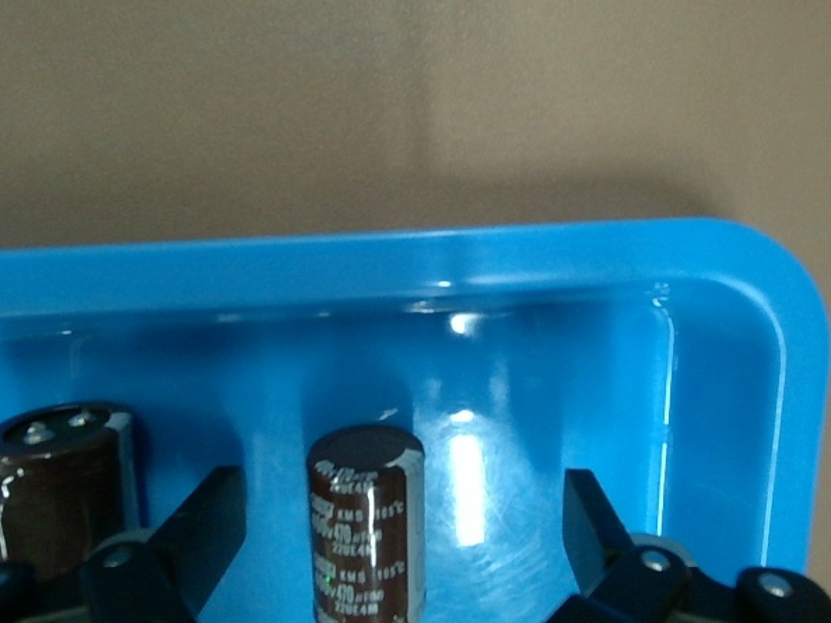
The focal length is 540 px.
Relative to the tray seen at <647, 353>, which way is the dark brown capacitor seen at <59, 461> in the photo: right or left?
left

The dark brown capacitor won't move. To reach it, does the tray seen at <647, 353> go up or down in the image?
down

